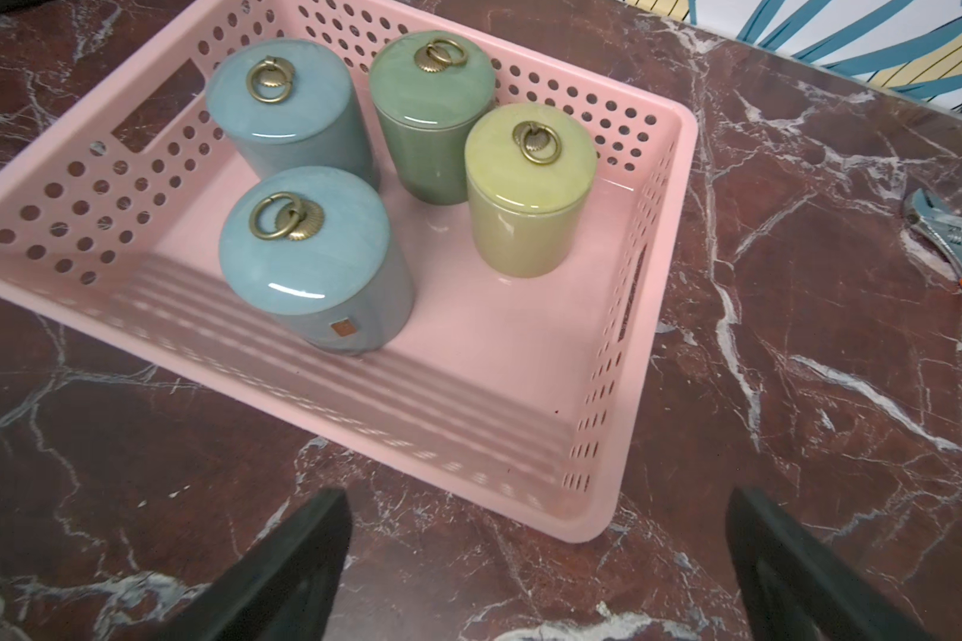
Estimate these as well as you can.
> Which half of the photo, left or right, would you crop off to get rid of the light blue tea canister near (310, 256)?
Left
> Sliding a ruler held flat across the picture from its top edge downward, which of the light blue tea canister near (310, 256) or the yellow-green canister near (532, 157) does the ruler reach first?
The yellow-green canister
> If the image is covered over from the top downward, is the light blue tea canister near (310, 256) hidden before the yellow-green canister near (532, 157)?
No
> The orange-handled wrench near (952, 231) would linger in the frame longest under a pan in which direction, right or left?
Right
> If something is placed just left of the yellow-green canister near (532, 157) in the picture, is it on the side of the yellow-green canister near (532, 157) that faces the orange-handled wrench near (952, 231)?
No
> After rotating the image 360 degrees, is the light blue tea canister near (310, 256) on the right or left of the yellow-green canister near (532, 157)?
Left
